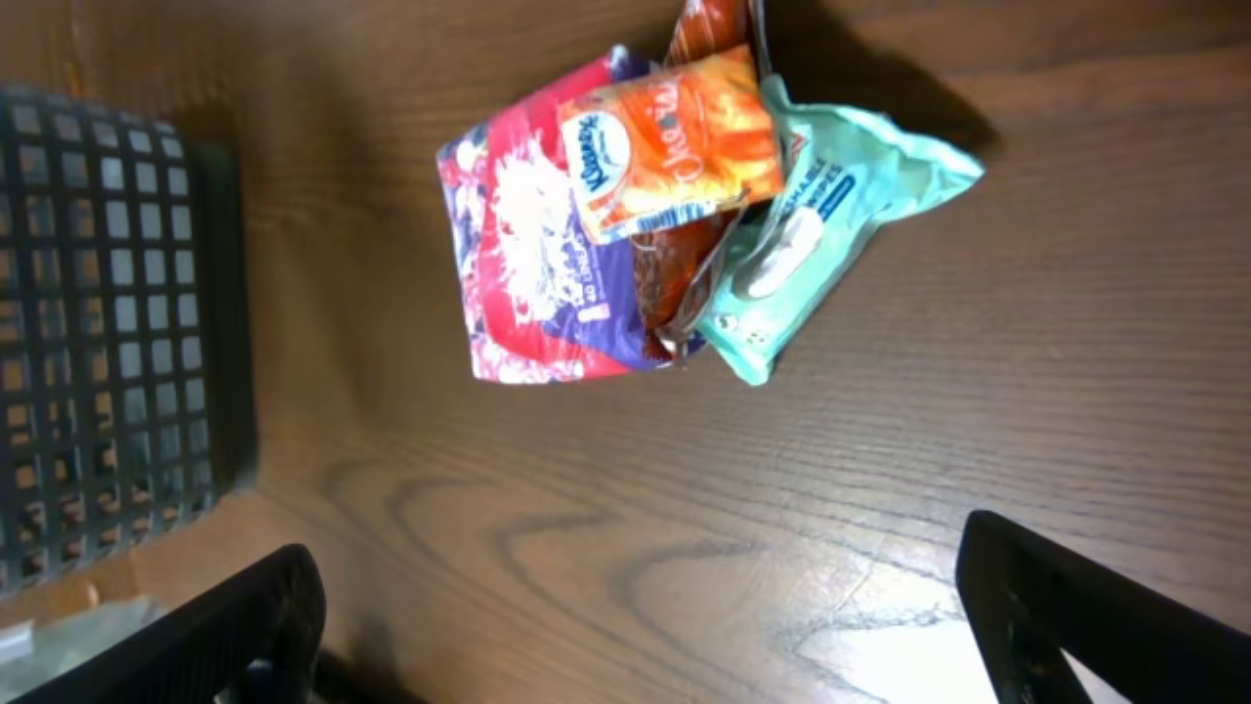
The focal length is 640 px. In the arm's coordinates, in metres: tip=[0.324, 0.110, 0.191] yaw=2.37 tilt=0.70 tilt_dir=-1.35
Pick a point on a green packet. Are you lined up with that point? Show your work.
Green packet: pixel (874, 175)
Spot straight below the gripper: (902, 410)
Error right in the image ≈ -0.004 m
Error up in the image ≈ 0.087 m
Image right, in the arm's axes = (cos(yaw), sin(yaw)) = (cos(2.37), sin(2.37)) = (-0.717, 0.697)
Image up, in the arm's axes = (-sin(yaw), cos(yaw)) = (-0.697, -0.717)
Move = error right × image right + error up × image up = -0.004 × (-0.717, 0.697) + 0.087 × (-0.697, -0.717) = (-0.058, -0.065) m
Target = tip + move = (0.324, 0.110) + (-0.058, -0.065) = (0.266, 0.045) m
Length of the move = √((-0.058)² + (-0.065)²) = 0.087 m
Lined up (within 0.02 m)? 0.087 ≥ 0.02, so no
